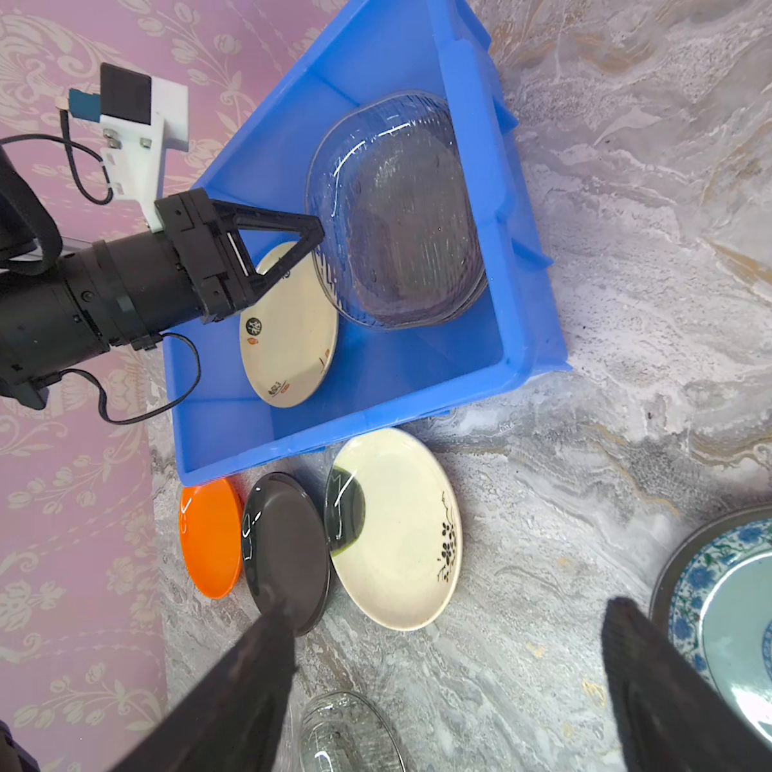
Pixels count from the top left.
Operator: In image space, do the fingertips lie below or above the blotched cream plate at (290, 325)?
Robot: In the photo, the fingertips are below the blotched cream plate at (290, 325).
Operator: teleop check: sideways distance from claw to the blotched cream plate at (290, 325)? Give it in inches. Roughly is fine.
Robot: Estimate: 6 in left.
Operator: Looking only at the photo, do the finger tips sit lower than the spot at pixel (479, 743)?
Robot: No.
